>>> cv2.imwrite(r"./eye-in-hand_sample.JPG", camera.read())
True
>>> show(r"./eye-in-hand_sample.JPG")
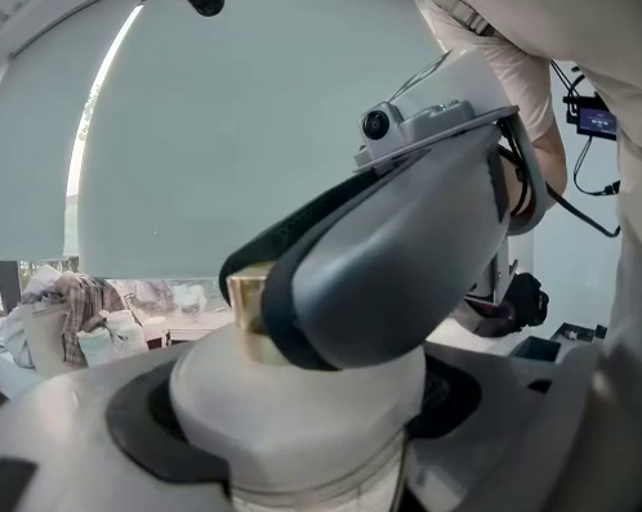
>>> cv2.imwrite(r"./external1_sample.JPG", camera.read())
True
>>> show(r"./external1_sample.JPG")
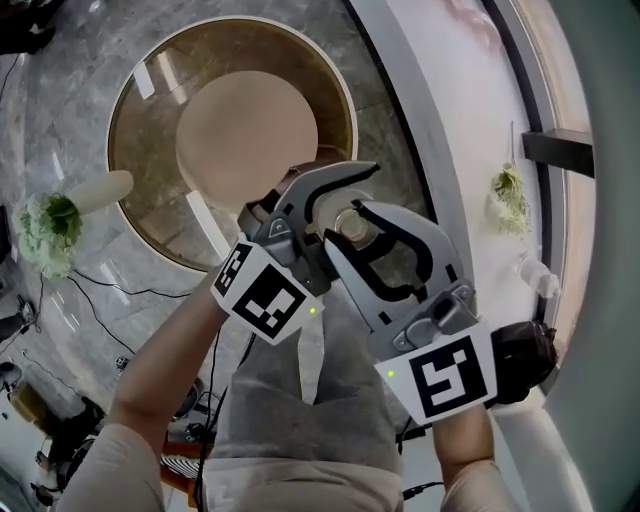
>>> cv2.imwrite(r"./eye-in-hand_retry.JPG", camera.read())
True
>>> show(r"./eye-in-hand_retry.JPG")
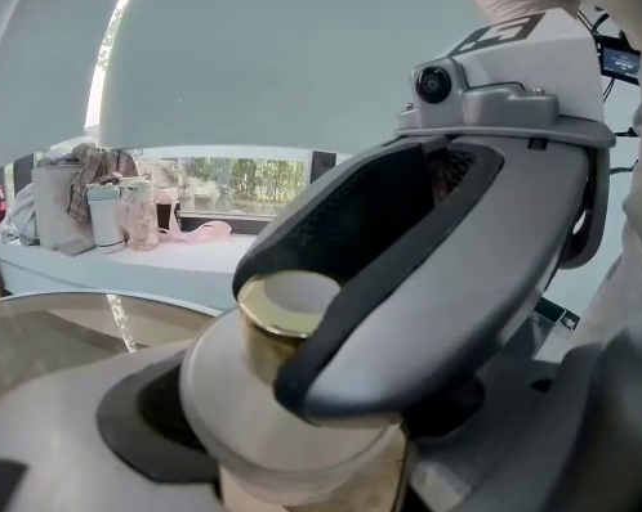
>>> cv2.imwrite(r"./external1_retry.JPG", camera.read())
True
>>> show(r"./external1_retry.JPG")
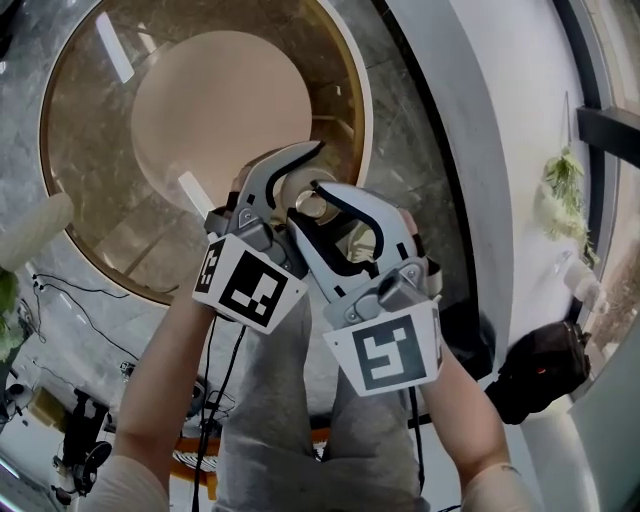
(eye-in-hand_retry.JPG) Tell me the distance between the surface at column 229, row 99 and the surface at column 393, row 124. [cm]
50.1 centimetres
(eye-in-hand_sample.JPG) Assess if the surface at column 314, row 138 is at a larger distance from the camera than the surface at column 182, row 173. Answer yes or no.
yes
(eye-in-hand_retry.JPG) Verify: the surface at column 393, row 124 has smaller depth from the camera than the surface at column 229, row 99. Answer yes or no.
no
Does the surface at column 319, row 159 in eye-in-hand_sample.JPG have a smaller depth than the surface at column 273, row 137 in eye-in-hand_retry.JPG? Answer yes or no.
no
